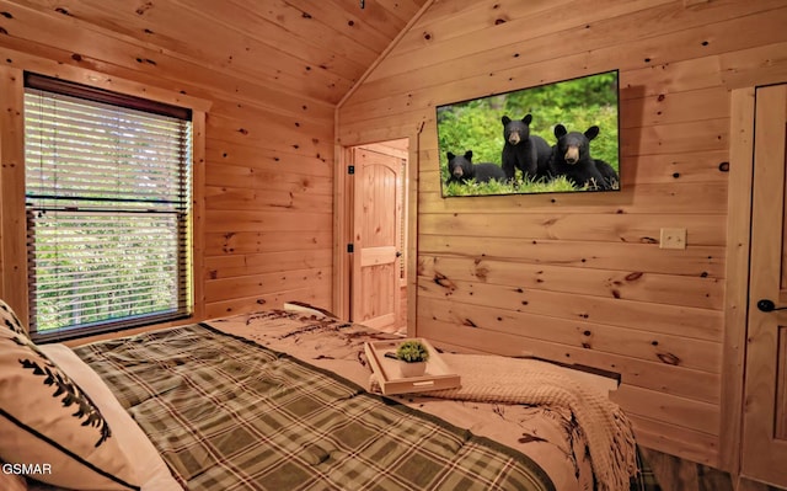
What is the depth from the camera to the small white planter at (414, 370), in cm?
130.2
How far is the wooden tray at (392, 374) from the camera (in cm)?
128.2
